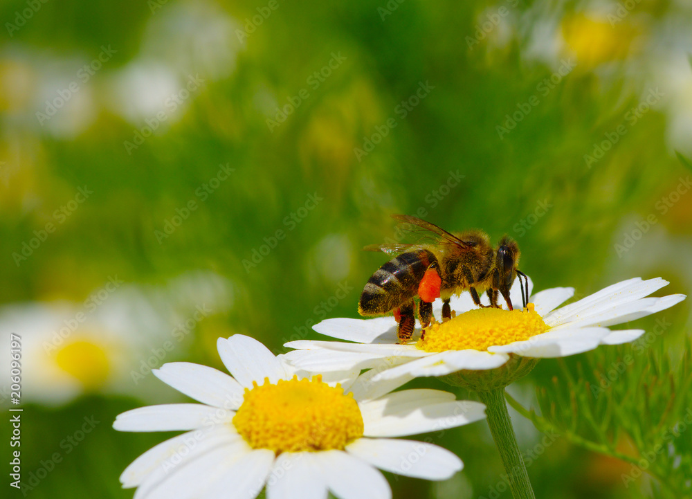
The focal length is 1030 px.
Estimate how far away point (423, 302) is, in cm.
9.8
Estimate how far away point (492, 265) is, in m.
0.100
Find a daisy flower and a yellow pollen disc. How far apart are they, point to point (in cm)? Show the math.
Daisy flower: at (485, 336), depth ≈ 8.1 cm
Yellow pollen disc: at (298, 416), depth ≈ 7.6 cm
Offset across the image ≈ 1.6 cm
Depth offset = 8.1 - 7.6 = 0.5 cm
Distance = sqrt(offset across the image^2 + depth offset^2) = sqrt(1.6^2 + 0.5^2) = 1.7 cm
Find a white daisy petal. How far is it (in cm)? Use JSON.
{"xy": [625, 311], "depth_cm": 7.7}
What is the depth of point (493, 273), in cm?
10.0
